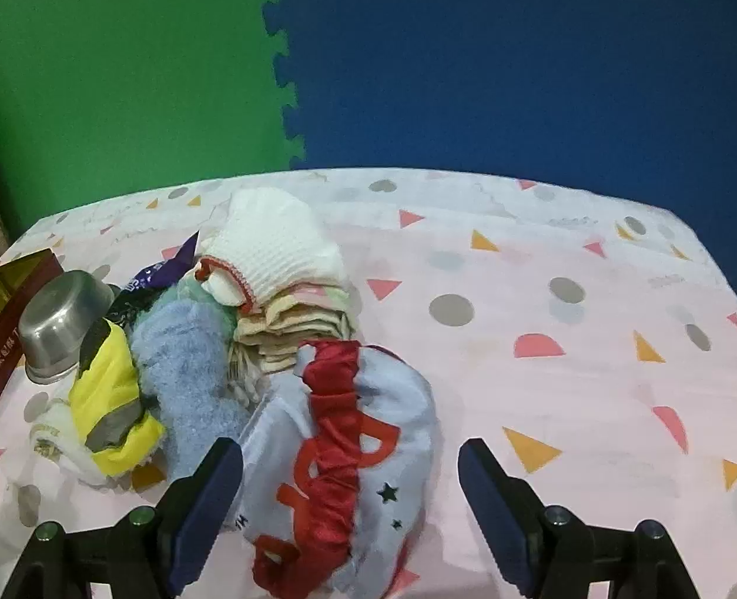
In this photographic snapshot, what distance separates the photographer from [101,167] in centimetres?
47.0

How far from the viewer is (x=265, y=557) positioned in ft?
0.365

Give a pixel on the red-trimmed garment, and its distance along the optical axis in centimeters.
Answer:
[349, 442], 14.1 centimeters

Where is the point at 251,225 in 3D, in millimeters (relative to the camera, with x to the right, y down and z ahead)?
(-72, -47, 213)

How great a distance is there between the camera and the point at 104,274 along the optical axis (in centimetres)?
31.8

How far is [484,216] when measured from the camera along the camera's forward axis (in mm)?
341

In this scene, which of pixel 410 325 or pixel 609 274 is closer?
pixel 410 325

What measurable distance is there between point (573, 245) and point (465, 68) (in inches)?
8.97

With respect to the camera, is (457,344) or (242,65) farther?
(242,65)

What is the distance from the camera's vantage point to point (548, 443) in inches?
6.51

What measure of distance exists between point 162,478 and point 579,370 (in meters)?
0.258

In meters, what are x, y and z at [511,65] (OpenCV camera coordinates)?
(0.163, -0.270, 0.325)

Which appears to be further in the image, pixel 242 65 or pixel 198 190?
pixel 198 190

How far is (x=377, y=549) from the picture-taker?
0.113 metres

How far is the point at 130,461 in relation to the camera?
0.417 feet

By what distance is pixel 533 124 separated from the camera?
364 millimetres

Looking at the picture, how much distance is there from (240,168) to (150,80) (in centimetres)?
20.4

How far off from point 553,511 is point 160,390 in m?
0.157
